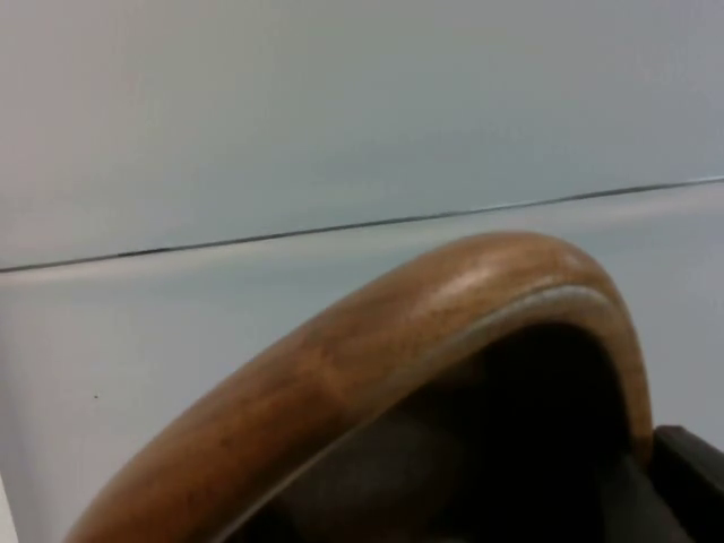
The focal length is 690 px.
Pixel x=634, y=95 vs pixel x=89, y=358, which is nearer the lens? pixel x=634, y=95
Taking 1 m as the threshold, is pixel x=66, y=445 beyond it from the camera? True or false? false
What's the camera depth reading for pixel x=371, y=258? about 0.515 m
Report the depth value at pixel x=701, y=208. about 0.471 m
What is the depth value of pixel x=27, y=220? about 0.536 m
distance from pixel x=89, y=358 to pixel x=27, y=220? about 0.117 m
